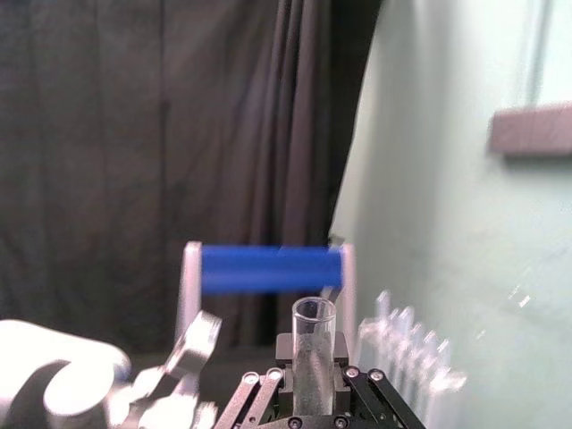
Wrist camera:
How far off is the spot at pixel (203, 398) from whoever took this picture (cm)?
58.6
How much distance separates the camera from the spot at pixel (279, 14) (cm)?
104.9
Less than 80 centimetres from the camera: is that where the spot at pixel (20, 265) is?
No.
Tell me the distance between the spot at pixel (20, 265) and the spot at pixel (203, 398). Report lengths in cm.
88.5
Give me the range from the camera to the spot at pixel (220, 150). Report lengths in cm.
119.1
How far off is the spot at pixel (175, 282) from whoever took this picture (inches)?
47.7
